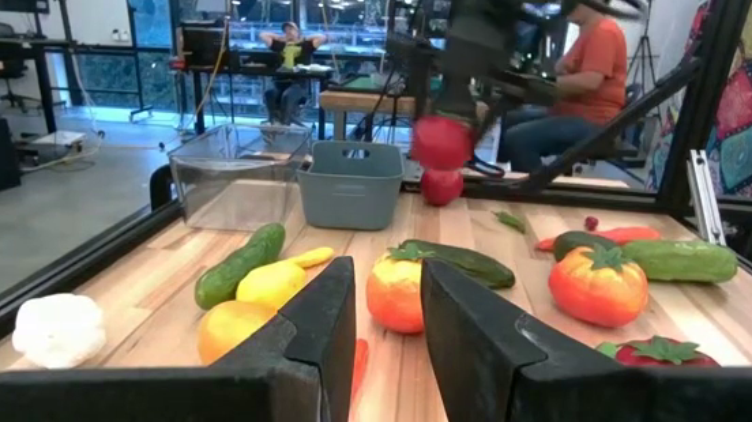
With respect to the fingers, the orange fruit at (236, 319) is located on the left.
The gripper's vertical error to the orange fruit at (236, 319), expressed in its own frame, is 13 centimeters down.
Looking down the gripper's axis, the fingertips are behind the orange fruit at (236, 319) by 17 centimeters.
